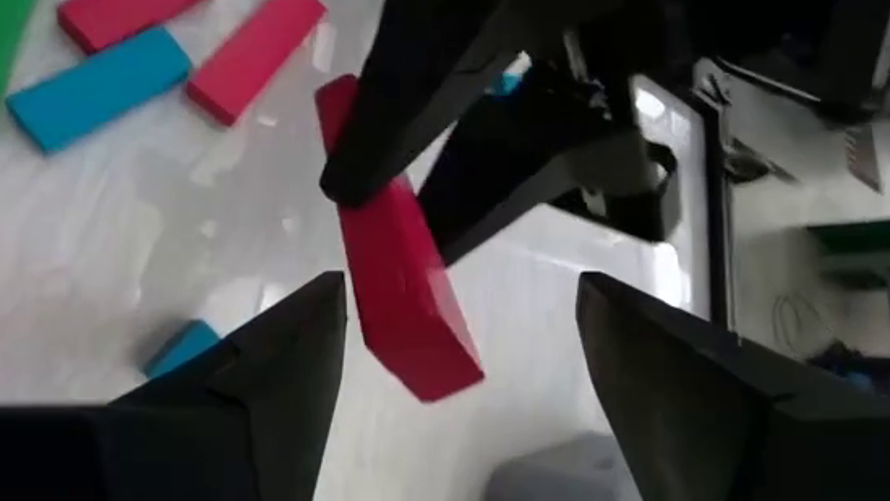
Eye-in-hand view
The gripper's remaining advance to be level with the small red block located at 122,7 is 16 cm.
Measured left/right from the fingertips, the blue block located at 86,96 sits 14 cm left.
Along where the gripper points, the separation between its tips and the blue block located at 86,96 is 13 cm.
In the wrist camera view, aligning the jaws with the small red block located at 122,7 takes a move of 14 cm left and 6 cm up.
To face the blue block located at 86,96 head-on, the arm should shift in its camera frame up.
